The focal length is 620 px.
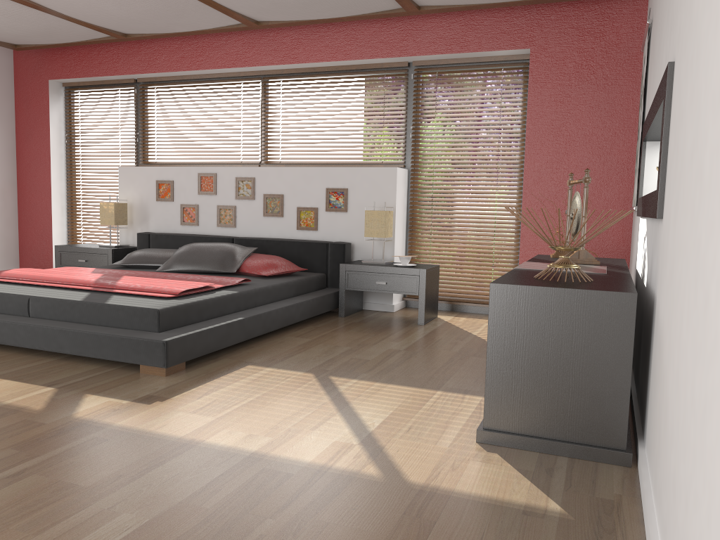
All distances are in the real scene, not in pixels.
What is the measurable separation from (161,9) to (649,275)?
159 inches

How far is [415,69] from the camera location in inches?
207

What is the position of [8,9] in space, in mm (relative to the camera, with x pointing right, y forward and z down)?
(-2799, 4959, -2072)

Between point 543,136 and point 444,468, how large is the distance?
11.0 ft

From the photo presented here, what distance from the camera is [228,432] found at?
2390mm

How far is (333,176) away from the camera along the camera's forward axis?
5318 millimetres

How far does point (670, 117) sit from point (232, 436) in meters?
1.90

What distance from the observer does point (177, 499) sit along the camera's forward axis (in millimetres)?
1840

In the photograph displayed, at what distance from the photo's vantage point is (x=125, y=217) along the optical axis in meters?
5.99

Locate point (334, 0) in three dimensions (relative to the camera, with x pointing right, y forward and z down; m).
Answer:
(-0.18, 4.45, -1.92)

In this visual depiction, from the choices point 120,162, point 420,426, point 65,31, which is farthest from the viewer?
point 120,162

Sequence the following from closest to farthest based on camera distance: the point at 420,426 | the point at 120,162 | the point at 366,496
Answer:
the point at 366,496 → the point at 420,426 → the point at 120,162

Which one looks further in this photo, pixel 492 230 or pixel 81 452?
pixel 492 230

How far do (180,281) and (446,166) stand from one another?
2429mm

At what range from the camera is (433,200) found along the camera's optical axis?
5.29 metres

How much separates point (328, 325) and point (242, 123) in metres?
2.47

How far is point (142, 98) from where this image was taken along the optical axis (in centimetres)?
636

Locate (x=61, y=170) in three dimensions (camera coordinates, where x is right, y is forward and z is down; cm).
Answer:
(-323, 675, -108)

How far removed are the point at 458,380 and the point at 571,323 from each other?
1080 millimetres

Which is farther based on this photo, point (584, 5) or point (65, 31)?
point (65, 31)

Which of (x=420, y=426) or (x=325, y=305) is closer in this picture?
(x=420, y=426)

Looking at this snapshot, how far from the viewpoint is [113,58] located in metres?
6.19

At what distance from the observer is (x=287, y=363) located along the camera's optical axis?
135 inches
